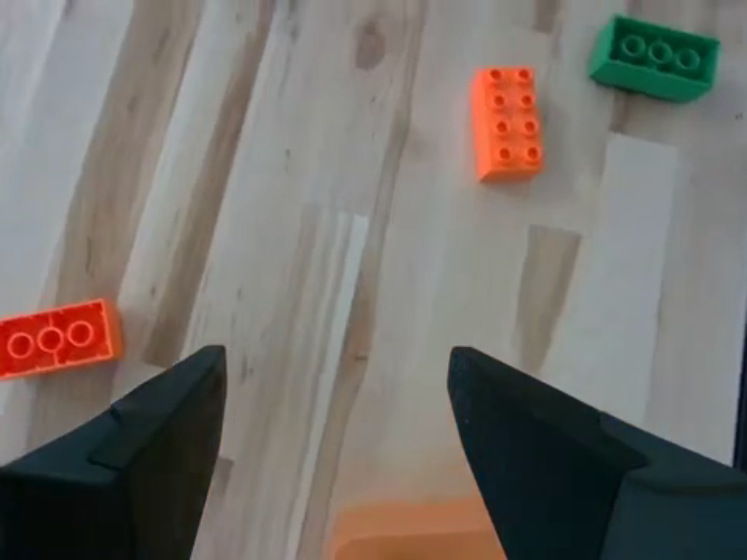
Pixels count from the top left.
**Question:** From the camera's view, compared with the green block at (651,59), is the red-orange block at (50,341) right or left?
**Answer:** left

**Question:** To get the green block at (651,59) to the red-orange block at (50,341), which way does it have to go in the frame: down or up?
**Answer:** down

